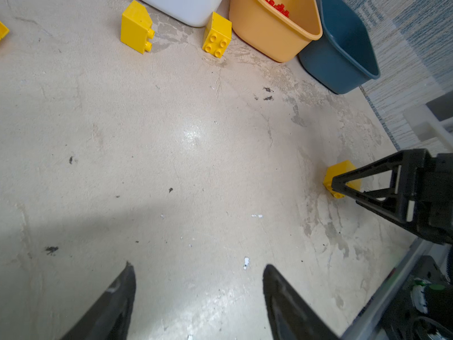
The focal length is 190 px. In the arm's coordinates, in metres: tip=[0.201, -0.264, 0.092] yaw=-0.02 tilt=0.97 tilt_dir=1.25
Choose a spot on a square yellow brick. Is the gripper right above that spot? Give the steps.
Square yellow brick: at (218, 32)
Spot straight below the gripper: (158, 269)
Offset right in the picture ≈ 0.049 m
Offset up in the picture ≈ 0.268 m
Picture right, in the arm's axes = (cos(yaw), sin(yaw)) = (cos(-0.02), sin(-0.02)) = (1.000, -0.020)
Picture up, in the arm's axes = (-sin(yaw), cos(yaw)) = (0.020, 1.000)
Move = offset right * picture right + offset up * picture up = 0.049 * (1.000, -0.020) + 0.268 * (0.020, 1.000) = (0.054, 0.267) m
Goal = tip + move = (0.201, -0.264) + (0.054, 0.267) = (0.255, 0.003) m
Distance to move = sqrt(0.054^2 + 0.267^2) = 0.272 m
Lined up (within 0.02 m)? 0.272 >= 0.02, so no
